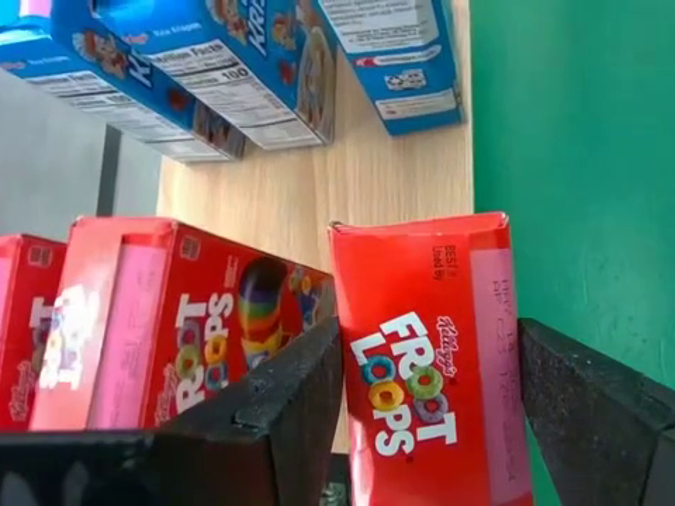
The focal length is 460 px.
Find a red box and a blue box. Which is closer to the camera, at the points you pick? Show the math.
Red box: pixel (423, 271), depth ≈ 9.4 cm
Blue box: pixel (395, 33), depth ≈ 16.2 cm
Comparison: 9.4 < 16.2
Closer to the camera: red box
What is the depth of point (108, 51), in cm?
18.2
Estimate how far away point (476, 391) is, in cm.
9.5
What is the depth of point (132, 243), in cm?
12.8
